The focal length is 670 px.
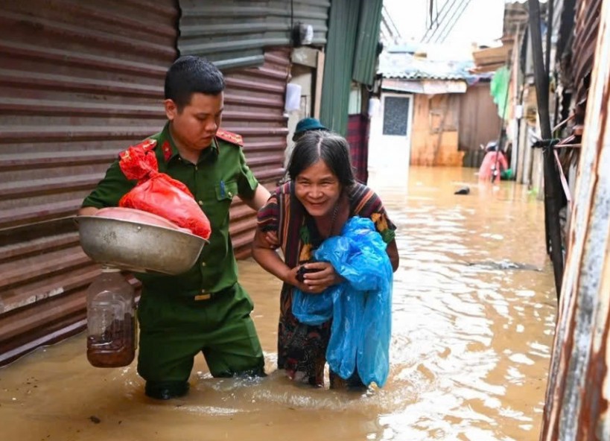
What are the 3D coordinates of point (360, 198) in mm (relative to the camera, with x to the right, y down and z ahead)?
(285, -112, 3428)

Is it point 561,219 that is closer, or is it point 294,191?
point 294,191

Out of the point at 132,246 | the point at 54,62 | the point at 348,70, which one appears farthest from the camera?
the point at 348,70

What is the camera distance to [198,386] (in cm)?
374

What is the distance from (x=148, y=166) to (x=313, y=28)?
21.8 feet

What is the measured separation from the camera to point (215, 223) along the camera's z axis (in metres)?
3.39

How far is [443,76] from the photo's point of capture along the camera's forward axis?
92.3 ft

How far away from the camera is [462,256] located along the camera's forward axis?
8.61 meters

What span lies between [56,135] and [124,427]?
2075 mm

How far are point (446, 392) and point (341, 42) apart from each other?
7522mm

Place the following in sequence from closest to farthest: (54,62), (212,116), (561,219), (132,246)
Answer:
1. (132,246)
2. (212,116)
3. (54,62)
4. (561,219)

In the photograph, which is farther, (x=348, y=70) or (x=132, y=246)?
(x=348, y=70)

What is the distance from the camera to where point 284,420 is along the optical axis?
334 centimetres

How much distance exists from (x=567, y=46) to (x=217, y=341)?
5908 mm

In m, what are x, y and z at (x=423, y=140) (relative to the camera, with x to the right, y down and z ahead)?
(5.31, -3.59, 30.19)

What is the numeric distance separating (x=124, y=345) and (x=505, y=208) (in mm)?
12214

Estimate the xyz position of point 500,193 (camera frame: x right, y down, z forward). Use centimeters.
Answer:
(513, -71, 1761)

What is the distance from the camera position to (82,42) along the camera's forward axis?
4582mm

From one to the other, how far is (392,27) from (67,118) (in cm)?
3602

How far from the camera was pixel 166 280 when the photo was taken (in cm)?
331

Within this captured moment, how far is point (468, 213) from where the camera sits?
43.4ft

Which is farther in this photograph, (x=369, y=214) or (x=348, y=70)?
(x=348, y=70)

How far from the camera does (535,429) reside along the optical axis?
3.48 metres
